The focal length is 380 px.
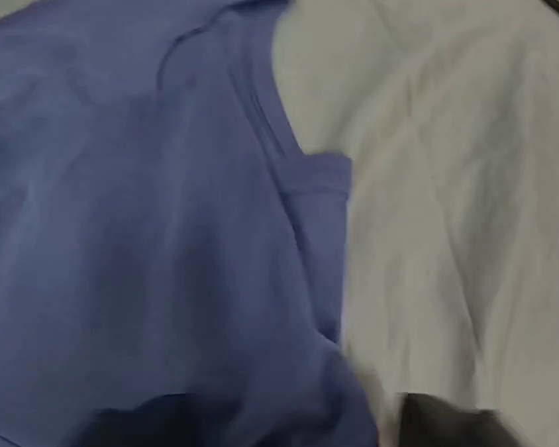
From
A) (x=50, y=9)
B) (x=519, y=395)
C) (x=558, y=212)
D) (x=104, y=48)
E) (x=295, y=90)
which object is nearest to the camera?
(x=519, y=395)

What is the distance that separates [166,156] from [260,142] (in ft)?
0.15

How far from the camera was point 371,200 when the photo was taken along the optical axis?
0.510 feet

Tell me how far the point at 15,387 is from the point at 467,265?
20.0 centimetres

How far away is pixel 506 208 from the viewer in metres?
0.15

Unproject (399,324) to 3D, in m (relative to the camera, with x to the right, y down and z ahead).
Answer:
(0.043, 0.036, 0.128)

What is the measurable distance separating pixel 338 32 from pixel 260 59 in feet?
0.19

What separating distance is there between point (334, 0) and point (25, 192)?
0.24m

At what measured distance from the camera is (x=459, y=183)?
0.514 feet

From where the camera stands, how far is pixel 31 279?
0.15 m

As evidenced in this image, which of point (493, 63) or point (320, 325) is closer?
point (320, 325)

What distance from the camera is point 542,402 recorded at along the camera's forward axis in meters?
0.11

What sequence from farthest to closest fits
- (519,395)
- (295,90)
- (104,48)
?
(104,48) → (295,90) → (519,395)

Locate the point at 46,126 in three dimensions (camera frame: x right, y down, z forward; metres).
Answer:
(-0.150, -0.064, 0.209)

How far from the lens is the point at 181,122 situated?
0.629 ft

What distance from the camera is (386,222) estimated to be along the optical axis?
150 millimetres

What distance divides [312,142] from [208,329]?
0.10m

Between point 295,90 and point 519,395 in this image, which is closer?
point 519,395

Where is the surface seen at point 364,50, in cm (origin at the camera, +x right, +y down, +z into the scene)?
(5.1, -10.6, 21.1)

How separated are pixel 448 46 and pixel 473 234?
0.460 ft

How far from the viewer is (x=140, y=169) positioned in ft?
0.57

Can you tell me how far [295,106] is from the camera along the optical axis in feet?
0.62

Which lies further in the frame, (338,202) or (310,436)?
(338,202)
